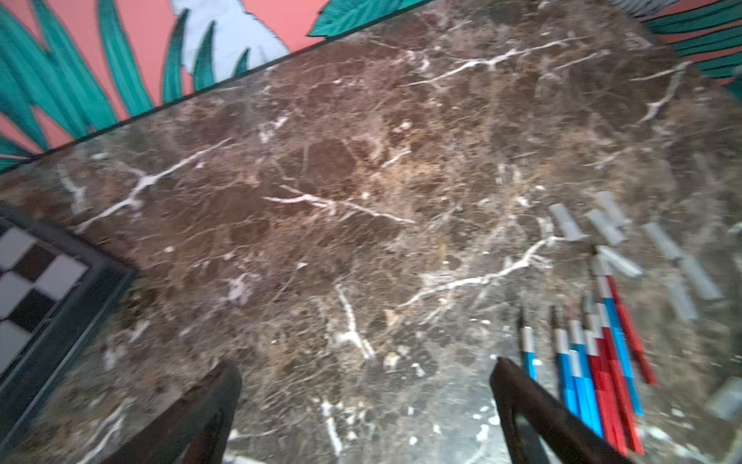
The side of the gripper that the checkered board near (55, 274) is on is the left.
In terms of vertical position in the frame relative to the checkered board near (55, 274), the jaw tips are further down.
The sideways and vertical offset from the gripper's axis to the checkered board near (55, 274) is 26.7cm to the left and 4.9cm down.
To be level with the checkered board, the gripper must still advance 12.0cm.
